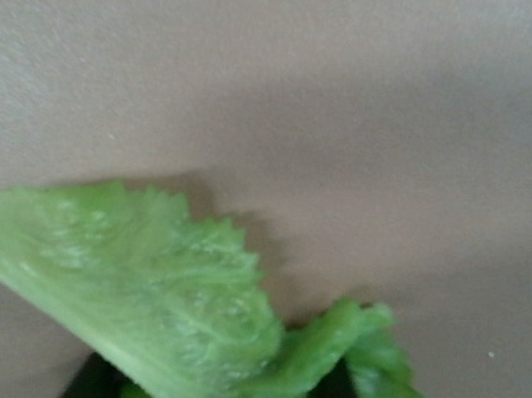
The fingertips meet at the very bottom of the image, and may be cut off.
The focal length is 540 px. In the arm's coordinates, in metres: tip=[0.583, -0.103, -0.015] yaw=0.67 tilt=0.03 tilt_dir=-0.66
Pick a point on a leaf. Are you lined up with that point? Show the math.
Leaf: pixel (183, 323)
Going straight down, the gripper lands at: (220, 382)
Error right in the picture: about -0.006 m
Error up in the picture: about 0.033 m
Picture right, in the arm's axes = (cos(yaw), sin(yaw)) = (cos(0.67), sin(0.67)) = (0.784, 0.621)
Picture up, in the arm's axes = (-sin(yaw), cos(yaw)) = (-0.621, 0.784)
Move = error right * picture right + error up * picture up = -0.006 * (0.784, 0.621) + 0.033 * (-0.621, 0.784) = (-0.025, 0.022) m
New position = tip + move = (0.583, -0.103) + (-0.025, 0.022) = (0.558, -0.081) m
Distance to move = sqrt((-0.025)^2 + 0.022^2) = 0.033 m
Lined up (within 0.02 m)? 0.033 >= 0.02, so no
